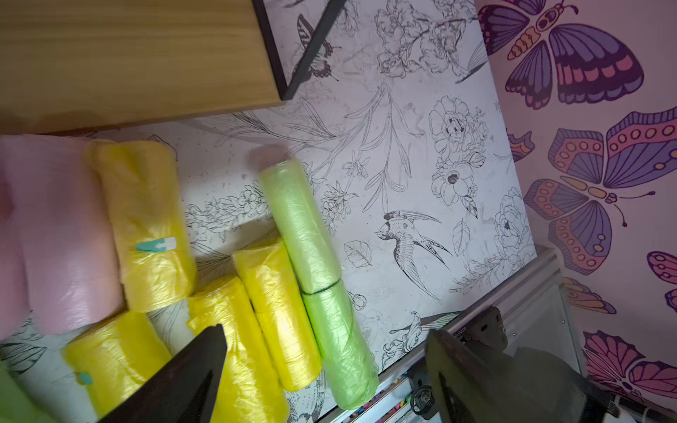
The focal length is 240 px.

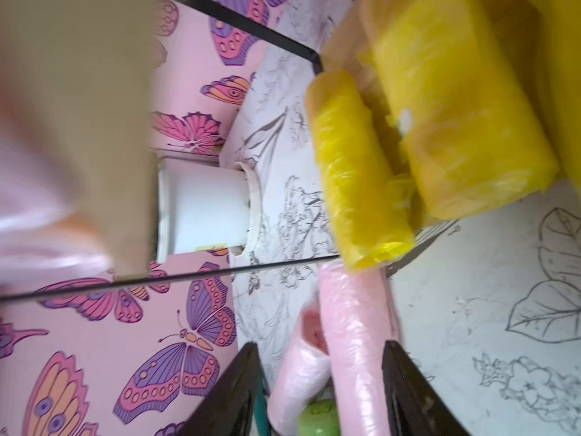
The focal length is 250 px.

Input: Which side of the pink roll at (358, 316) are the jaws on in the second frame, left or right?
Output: Left.
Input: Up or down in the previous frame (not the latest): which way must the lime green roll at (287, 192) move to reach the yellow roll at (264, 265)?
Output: Down.
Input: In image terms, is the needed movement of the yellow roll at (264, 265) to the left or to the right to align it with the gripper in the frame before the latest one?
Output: Right.
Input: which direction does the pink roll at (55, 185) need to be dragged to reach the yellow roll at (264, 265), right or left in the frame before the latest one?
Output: Right.
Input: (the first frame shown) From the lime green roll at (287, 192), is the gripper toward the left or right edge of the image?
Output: Right.
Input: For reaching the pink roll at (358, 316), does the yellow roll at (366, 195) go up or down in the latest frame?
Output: Down.
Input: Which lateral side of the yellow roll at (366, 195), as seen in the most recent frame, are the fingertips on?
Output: Left.
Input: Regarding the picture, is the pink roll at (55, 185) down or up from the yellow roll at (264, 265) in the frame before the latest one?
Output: Up.
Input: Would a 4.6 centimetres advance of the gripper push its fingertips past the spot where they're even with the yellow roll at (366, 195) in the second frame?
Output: No.
